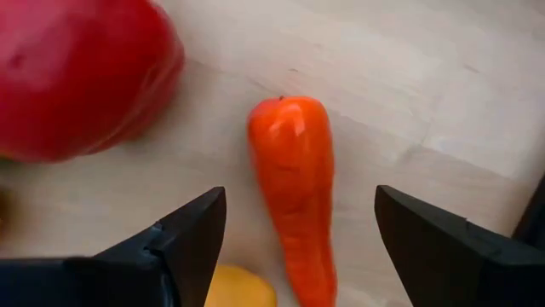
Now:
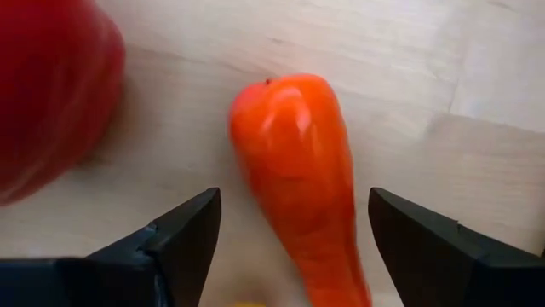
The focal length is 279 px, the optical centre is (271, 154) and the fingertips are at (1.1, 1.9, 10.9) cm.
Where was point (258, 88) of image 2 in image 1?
[272, 102]
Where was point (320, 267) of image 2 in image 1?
[298, 243]
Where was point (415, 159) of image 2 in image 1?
[389, 177]
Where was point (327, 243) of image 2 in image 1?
[305, 223]
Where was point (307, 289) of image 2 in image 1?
[286, 261]
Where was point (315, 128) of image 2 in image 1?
[309, 136]
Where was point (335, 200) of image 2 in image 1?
[316, 190]
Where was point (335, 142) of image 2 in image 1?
[323, 150]
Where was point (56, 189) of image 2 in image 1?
[110, 156]
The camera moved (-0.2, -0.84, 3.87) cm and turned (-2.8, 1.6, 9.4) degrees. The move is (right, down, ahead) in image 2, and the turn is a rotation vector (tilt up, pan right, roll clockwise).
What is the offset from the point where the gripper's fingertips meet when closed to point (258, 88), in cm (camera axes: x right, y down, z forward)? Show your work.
In image 1: (272, 102)
Lens distortion: small
Without the rotation = (272, 102) rotated by (2.8, -1.6, -9.4) degrees = (254, 89)
Disparity in x = 254 − 258 = -4 px, too small to triangulate
Depth by eye ≈ 11.2 cm
Right of the camera = (x − centre x) × depth / focal length = (258 − 271) × 11.2 / 279 = -0.5 cm
Down from the camera = (y − centre y) × depth / focal length = (88 − 154) × 11.2 / 279 = -2.6 cm
Offset = (right, down, depth) − fingertips = (-0.5, -2.6, 11.2) − (1.1, 1.9, 10.9) = (-1.6, -4.5, 0.3) cm
Between the fingers? no
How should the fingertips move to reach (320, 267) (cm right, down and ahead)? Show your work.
In image 1: (298, 243)
Lens distortion: small
Without the rotation = (298, 243) rotated by (2.8, -1.6, -9.4) degrees = (303, 223)
Disparity in y = 223 − 267 = -44 px
Pixels from centre = 223 − 154 = 69 px
Depth = (focal length × move down − pixels from centre × move ahead) / disparity = (279 × (-0.84) − 69 × 3.87) / (-44) = (-234.36 − 267.03) / (-44) = -501.39 / (-44) = 11.4 cm
Right of the camera = (x − centre x) × depth / focal length = (320 − 271) × 11.4 / 279 = 2.0 cm
Down from the camera = (y − centre y) × depth / focal length = (267 − 154) × 11.4 / 279 = 4.6 cm
Offset = (right, down, depth) − fingertips = (2.0, 4.6, 11.4) − (1.1, 1.9, 10.9) = (0.9, 2.7, 0.5) cm
Between the fingers? no
